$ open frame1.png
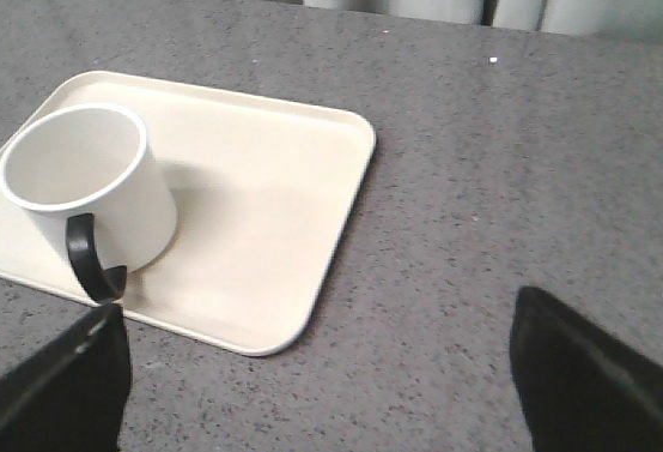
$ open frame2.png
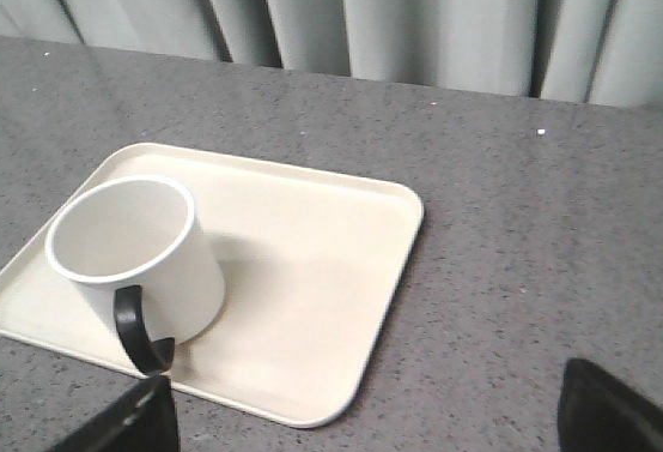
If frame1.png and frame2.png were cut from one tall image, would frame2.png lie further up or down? Up.
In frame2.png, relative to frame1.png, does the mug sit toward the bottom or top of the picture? Bottom.
